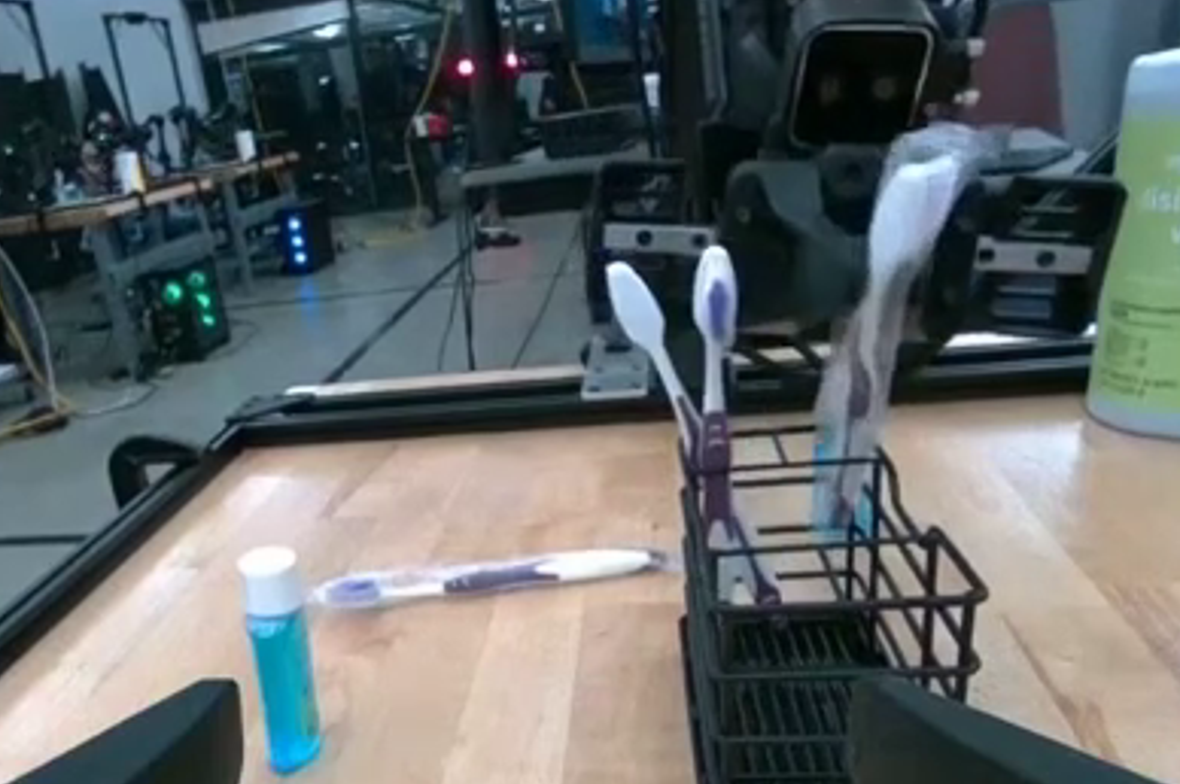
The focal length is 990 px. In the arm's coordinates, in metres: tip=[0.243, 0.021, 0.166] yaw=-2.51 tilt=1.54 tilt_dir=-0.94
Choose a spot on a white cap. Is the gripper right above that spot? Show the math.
White cap: pixel (269, 563)
Where the gripper would land: below the image
Offset right in the image ≈ -0.093 m
Offset up in the image ≈ 0.256 m
Image right, in the arm's axes = (cos(yaw), sin(yaw)) = (cos(-2.51), sin(-2.51)) = (-0.807, -0.590)
Image up, in the arm's axes = (-sin(yaw), cos(yaw)) = (0.590, -0.807)
Move = offset right * image right + offset up * image up = -0.093 * (-0.807, -0.590) + 0.256 * (0.590, -0.807) = (0.226, -0.152) m
Target = tip + move = (0.243, 0.021) + (0.226, -0.152) = (0.469, -0.131) m
Length of the move = sqrt(0.226^2 + (-0.152)^2) = 0.272 m
Lined up (within 0.02 m)? 0.272 >= 0.02, so no
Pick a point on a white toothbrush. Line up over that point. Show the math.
White toothbrush: pixel (634, 305)
Where the gripper would land: below the image
Offset right in the image ≈ 0.060 m
Offset up in the image ≈ 0.290 m
Image right, in the arm's axes = (cos(yaw), sin(yaw)) = (cos(-2.51), sin(-2.51)) = (-0.807, -0.590)
Image up, in the arm's axes = (-sin(yaw), cos(yaw)) = (0.590, -0.807)
Move = offset right * image right + offset up * image up = 0.060 * (-0.807, -0.590) + 0.290 * (0.590, -0.807) = (0.123, -0.269) m
Target = tip + move = (0.243, 0.021) + (0.123, -0.269) = (0.366, -0.248) m
Length of the move = sqrt(0.123^2 + (-0.269)^2) = 0.296 m
Lined up to begin with (within 0.02 m)? 0.296 >= 0.02, so no
